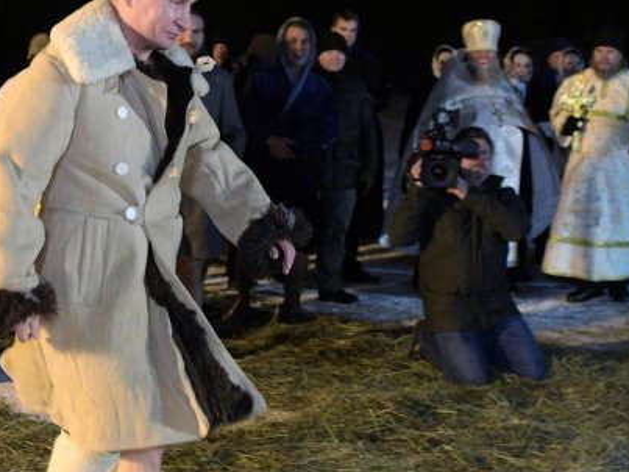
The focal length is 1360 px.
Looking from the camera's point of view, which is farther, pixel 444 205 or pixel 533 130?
pixel 533 130

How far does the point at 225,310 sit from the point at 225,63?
9.32ft

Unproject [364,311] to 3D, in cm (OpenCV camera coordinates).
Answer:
(30, 45, 816)

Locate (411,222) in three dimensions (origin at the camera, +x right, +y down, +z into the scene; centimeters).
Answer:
(48, -7, 673)

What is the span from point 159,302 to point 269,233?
1.48 feet

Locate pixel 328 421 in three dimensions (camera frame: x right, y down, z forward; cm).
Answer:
(6, 78, 570)

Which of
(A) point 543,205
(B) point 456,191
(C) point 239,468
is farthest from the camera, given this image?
(A) point 543,205

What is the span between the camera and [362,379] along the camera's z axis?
6470 millimetres

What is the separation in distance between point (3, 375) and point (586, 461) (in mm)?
2840

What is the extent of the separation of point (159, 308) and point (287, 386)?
2911 mm

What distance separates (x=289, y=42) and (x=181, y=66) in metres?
4.65

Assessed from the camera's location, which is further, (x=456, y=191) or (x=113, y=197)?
(x=456, y=191)

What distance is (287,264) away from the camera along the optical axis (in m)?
3.80

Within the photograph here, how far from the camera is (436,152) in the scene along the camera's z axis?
21.4 feet

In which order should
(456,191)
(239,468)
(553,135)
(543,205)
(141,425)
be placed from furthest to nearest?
1. (553,135)
2. (543,205)
3. (456,191)
4. (239,468)
5. (141,425)

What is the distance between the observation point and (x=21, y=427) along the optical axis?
5488mm

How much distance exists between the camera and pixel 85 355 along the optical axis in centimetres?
340

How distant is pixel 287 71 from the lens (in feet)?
27.2

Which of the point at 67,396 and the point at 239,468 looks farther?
the point at 239,468

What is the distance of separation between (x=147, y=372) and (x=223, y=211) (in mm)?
617

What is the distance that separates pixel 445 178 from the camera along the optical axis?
649cm

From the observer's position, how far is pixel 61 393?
3.48 m

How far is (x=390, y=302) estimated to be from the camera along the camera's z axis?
334 inches
